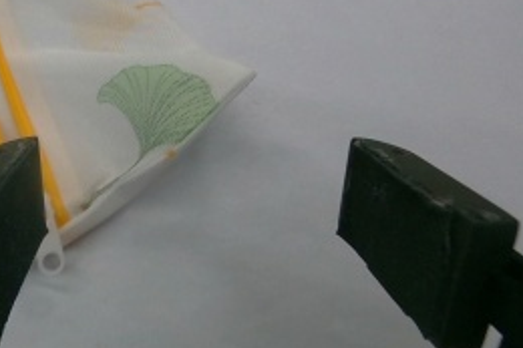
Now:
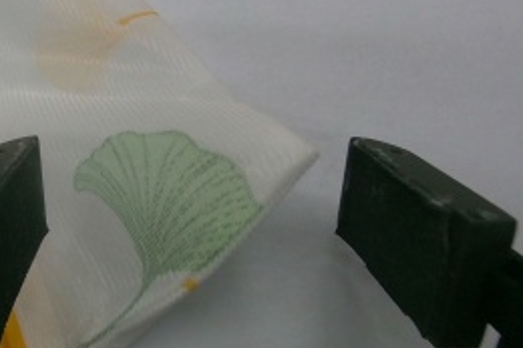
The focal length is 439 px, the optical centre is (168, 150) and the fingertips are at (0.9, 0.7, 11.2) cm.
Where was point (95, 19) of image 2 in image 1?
[117, 4]
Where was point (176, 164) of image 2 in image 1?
[167, 81]
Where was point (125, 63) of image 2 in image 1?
[138, 35]
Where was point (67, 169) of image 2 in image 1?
[92, 96]
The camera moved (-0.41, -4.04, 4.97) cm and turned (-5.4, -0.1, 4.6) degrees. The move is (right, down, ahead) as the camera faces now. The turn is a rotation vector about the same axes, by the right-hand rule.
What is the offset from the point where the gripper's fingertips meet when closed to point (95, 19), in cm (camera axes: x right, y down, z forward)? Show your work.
Same point in image 1: (117, 4)
Lens distortion: small
Without the rotation = (117, 4) rotated by (5.4, 0.1, -4.6) degrees = (102, -39)
Disparity in y = -39 - 19 = -58 px
Pixels from centre = -39 - 150 = -189 px
Depth = (focal length * move down - pixels from centre * move ahead) / disparity = (439 * (-4.04) - (-189) * 4.97) / (-58) = (-1773.56 - (-939.33)) / (-58) = -834.23 / (-58) = 14.4 cm
Right of the camera = (x - centre x) * depth / focal length = (95 - 168) * 14.4 / 439 = -2.4 cm
Down from the camera = (y - centre y) * depth / focal length = (19 - 150) * 14.4 / 439 = -4.3 cm
From the fingertips = (right, down, depth) - fingertips = (-2.4, -4.3, 14.4) - (0.9, 0.7, 11.2) = (-3.3, -5.0, 3.2) cm
Between the fingers? no
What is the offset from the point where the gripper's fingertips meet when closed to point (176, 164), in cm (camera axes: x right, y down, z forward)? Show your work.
Same point in image 1: (167, 81)
Lens distortion: small
Without the rotation = (167, 81) rotated by (5.4, 0.1, -4.6) degrees = (160, 38)
Disparity in y = 38 - 164 = -126 px
Pixels from centre = 38 - 150 = -112 px
Depth = (focal length * move down - pixels from centre * move ahead) / disparity = (439 * (-4.04) - (-112) * 4.97) / (-126) = (-1773.56 - (-556.64)) / (-126) = -1216.92 / (-126) = 9.7 cm
Right of the camera = (x - centre x) * depth / focal length = (176 - 168) * 9.7 / 439 = 0.2 cm
Down from the camera = (y - centre y) * depth / focal length = (164 - 150) * 9.7 / 439 = 0.3 cm
From the fingertips = (right, down, depth) - fingertips = (0.2, 0.3, 9.7) - (0.9, 0.7, 11.2) = (-0.7, -0.4, -1.5) cm
Between the fingers? yes
